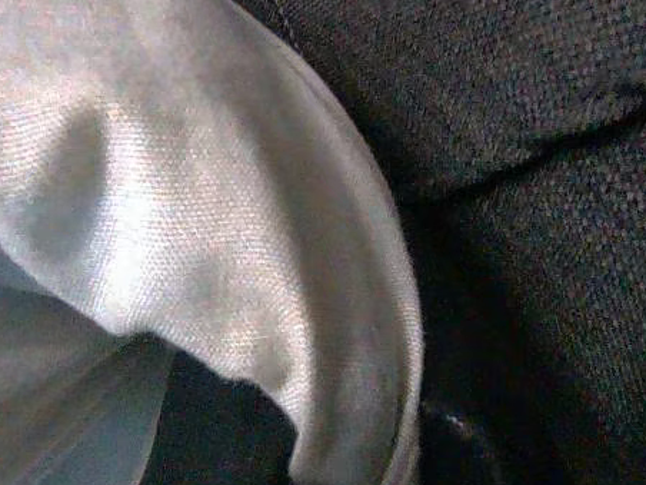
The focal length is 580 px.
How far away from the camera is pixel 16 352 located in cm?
7.2

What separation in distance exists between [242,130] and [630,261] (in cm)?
4.4

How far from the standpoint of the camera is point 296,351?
0.06 metres

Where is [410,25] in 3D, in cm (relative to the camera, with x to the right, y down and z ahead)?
(1.0, -2.6, 6.8)

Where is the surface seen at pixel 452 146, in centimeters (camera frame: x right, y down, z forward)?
(1.5, -1.2, 7.1)

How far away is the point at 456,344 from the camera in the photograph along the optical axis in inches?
2.54

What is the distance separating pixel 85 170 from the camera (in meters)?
0.06

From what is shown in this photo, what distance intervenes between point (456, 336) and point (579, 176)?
0.073ft

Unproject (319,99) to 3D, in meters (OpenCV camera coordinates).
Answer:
(-0.001, -0.017, 0.068)

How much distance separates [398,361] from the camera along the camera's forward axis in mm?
63

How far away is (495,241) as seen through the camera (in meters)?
0.07

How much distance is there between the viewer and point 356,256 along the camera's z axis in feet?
0.21

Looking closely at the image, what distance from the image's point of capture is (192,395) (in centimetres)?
6.2

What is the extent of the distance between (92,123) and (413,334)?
3.9cm

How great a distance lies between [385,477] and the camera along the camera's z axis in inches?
2.48

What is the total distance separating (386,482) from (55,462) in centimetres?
5.0

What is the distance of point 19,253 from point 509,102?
2.18 inches
